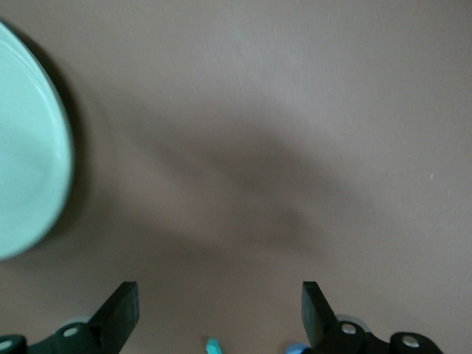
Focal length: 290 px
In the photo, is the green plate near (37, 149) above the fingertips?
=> yes
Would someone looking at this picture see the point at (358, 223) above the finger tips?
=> yes
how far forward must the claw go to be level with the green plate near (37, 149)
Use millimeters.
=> 67 mm
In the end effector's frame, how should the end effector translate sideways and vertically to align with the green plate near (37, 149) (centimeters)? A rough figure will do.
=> 15 cm to the left, then 8 cm up
